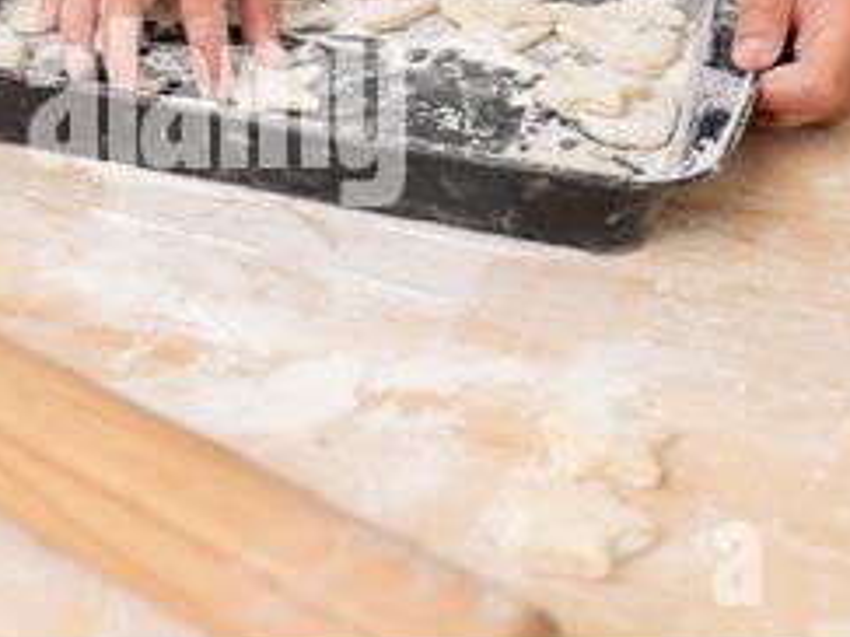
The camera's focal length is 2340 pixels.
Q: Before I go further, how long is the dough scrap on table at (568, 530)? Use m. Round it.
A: 0.05
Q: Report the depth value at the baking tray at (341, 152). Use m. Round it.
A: 0.85
